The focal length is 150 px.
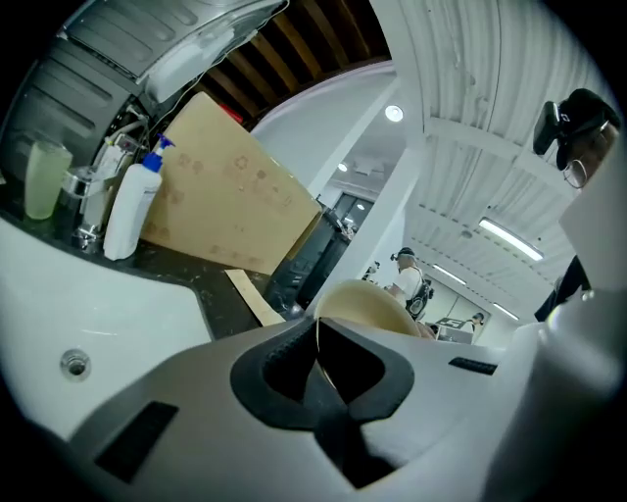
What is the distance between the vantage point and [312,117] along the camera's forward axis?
1.023 metres

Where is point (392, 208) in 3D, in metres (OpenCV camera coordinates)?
(0.787, -0.391, 1.369)

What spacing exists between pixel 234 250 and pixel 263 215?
13.9 centimetres

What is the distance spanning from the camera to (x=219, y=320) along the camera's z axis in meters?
0.205

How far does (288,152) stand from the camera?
96.3 cm

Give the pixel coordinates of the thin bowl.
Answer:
[368,306]

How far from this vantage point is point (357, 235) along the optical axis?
1.453m

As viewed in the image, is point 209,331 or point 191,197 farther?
point 191,197

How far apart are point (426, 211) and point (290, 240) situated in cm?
331.4

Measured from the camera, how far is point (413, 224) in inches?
133.60

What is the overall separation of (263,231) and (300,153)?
718 millimetres

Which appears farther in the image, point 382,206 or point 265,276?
point 382,206

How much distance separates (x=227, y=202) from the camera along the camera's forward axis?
0.331 meters

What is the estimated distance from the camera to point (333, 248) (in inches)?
69.27

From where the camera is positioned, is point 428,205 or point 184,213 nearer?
point 184,213

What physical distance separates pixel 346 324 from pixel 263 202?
392 mm

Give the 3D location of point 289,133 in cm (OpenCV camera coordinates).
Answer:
(-21.3, -97.8, 108.8)

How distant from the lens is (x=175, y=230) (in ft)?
0.891
